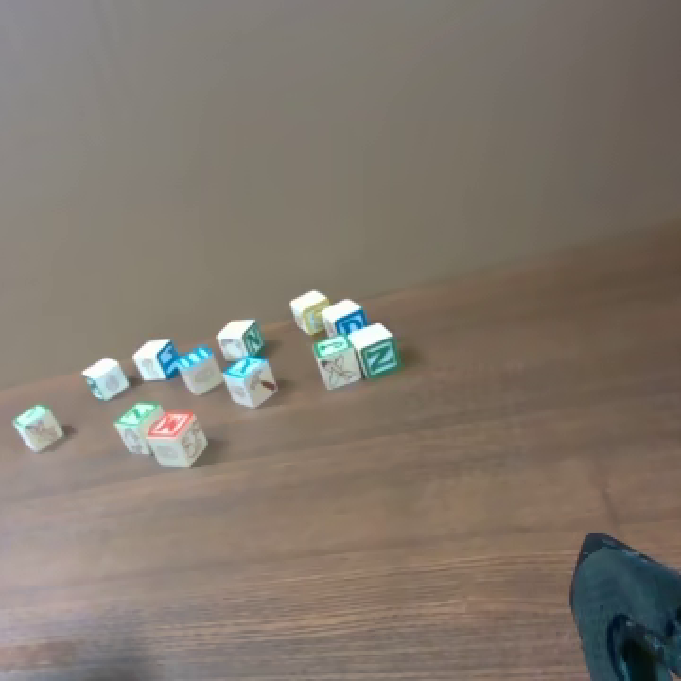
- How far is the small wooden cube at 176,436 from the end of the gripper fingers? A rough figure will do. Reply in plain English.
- The distance from the fingertips to the small wooden cube at 176,436 is 37 centimetres.
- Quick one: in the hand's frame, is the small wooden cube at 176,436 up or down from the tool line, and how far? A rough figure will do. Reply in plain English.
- For the arm to point straight at the small wooden cube at 176,436, its up/down shift in the gripper's own frame is 18 centimetres down.
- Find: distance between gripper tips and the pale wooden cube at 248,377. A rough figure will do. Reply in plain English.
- Measured from the fingertips, the pale wooden cube at 248,377 is 40 centimetres away.
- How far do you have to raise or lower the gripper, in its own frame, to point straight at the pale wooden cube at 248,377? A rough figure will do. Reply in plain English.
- The up/down move of the end effector in its own frame that lines it up with the pale wooden cube at 248,377 is 16 centimetres down.
